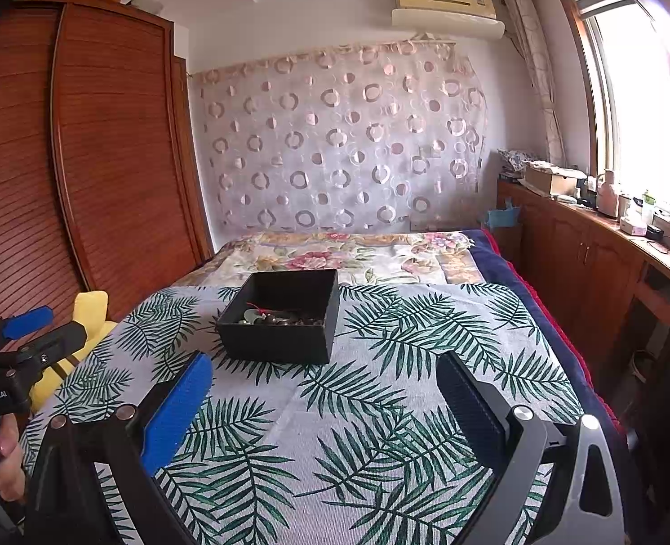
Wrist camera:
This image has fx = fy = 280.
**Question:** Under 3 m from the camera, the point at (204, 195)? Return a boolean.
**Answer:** true

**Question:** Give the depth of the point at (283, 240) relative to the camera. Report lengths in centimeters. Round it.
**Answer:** 150 cm, roughly.

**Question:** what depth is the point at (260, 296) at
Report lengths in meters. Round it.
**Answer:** About 0.40 m from the camera.

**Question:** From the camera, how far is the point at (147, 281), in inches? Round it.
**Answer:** 39 in.

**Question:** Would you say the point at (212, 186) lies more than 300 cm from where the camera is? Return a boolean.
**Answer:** false

